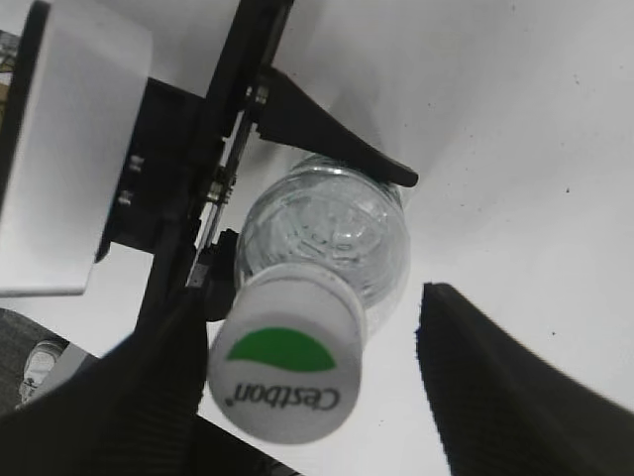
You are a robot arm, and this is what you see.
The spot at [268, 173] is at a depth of 11 in.
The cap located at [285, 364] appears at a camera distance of 4 in.
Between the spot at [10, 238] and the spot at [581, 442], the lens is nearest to the spot at [581, 442].
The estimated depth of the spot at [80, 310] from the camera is 12 in.
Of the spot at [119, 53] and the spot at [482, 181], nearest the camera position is the spot at [119, 53].
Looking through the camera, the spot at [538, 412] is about 3 in away.
